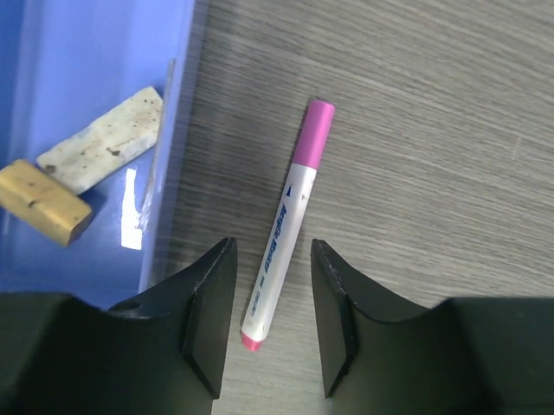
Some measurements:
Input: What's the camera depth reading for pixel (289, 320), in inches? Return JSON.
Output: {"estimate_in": 6.9}
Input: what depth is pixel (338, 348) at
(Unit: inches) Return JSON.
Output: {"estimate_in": 3.2}
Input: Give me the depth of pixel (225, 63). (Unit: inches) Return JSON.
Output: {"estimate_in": 6.1}
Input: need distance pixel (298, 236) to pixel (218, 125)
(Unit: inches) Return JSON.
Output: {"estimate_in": 2.6}
